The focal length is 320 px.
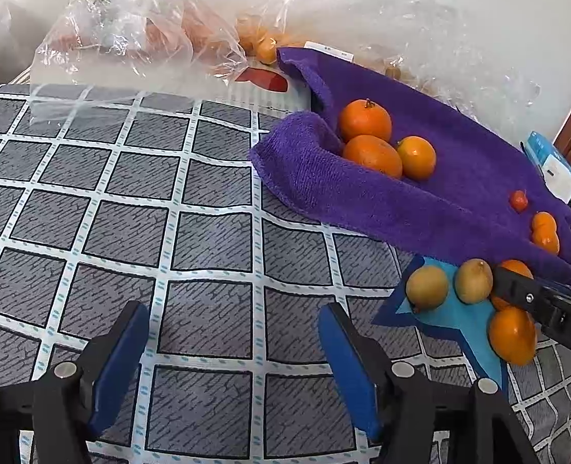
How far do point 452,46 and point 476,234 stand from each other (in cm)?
34.0

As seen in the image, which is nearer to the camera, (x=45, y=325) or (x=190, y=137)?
(x=45, y=325)

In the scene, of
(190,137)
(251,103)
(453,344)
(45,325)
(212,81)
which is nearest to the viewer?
(45,325)

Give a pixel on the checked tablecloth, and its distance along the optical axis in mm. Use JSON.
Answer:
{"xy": [44, 229], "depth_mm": 118}

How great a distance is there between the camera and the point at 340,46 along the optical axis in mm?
330

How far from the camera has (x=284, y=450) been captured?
3.74 inches

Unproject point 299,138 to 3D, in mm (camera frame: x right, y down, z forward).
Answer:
(8, -49, 162)

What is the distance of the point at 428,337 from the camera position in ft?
0.491

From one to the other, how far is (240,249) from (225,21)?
0.786ft

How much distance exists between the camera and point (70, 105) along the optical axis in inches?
6.56

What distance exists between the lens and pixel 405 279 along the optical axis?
0.168m

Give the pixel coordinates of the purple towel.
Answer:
[418,188]

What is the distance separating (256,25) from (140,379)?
0.365m

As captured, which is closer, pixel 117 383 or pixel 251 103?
pixel 117 383

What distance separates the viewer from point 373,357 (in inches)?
3.24

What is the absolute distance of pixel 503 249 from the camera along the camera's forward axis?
178 mm

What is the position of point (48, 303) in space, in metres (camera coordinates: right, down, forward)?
(-0.094, 0.030, 0.099)

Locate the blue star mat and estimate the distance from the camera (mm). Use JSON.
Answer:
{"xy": [451, 321], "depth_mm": 161}

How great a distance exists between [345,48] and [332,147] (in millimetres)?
227

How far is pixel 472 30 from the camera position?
1.146ft

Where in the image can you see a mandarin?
[512, 334]
